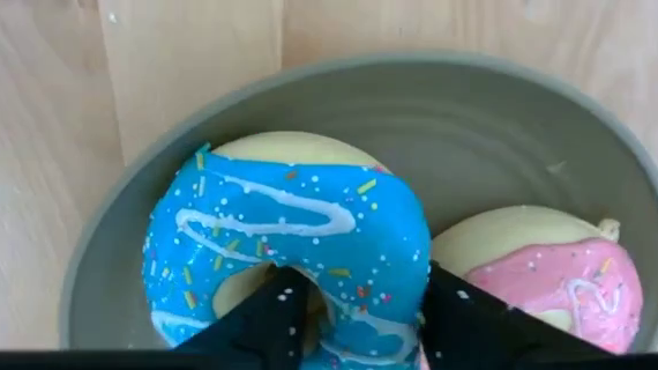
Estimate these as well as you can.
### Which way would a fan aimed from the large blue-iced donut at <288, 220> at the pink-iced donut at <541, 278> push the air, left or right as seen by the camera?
Right.

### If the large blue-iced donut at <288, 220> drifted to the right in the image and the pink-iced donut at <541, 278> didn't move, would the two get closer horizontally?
Yes.

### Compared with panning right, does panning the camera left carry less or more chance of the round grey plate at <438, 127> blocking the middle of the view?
Less.

